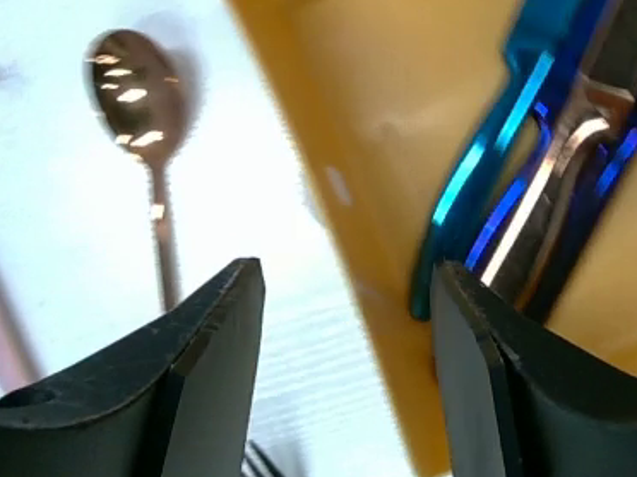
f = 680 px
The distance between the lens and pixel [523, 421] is 3 inches.
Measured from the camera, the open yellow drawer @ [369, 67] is 10 inches away.
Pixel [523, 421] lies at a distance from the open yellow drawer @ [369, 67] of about 8 inches.
